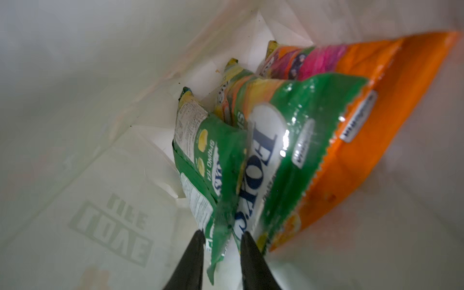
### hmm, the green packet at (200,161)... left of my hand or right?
left

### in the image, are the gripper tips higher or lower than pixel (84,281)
higher

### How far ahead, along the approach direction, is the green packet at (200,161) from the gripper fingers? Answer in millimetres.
about 49 mm

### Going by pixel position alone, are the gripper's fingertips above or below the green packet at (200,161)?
below

